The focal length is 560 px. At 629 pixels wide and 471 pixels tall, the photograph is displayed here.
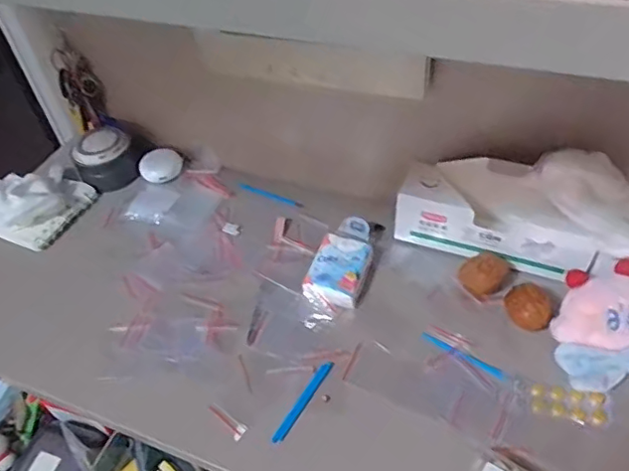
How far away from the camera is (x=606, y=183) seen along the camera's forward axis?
433mm

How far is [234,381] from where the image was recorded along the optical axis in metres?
0.465

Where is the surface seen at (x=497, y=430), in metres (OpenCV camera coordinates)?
(0.138, 0.147, 0.427)

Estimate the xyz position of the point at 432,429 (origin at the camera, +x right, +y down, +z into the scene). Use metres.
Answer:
(0.092, 0.151, 0.438)

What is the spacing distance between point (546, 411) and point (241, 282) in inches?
11.08

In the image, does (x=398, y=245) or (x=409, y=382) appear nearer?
(x=409, y=382)

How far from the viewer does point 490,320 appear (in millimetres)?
495

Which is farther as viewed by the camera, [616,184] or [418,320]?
[418,320]

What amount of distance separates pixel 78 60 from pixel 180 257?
24.0 centimetres

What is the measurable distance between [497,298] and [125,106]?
0.432 metres

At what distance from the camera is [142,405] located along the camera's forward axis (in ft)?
1.493

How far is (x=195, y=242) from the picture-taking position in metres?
0.575

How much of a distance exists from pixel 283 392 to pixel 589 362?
243 millimetres

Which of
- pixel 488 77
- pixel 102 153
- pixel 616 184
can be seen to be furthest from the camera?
pixel 102 153

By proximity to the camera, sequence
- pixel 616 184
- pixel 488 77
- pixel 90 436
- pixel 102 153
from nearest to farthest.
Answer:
pixel 616 184
pixel 488 77
pixel 90 436
pixel 102 153

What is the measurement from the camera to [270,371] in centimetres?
47.4

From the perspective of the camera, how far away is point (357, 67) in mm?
446

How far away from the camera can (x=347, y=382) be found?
0.463 meters

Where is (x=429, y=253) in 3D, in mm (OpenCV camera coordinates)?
(112, 18, 549)

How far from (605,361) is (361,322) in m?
0.195

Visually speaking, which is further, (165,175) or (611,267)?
(165,175)

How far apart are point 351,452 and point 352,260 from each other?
0.555 ft

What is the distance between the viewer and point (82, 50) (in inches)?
22.42
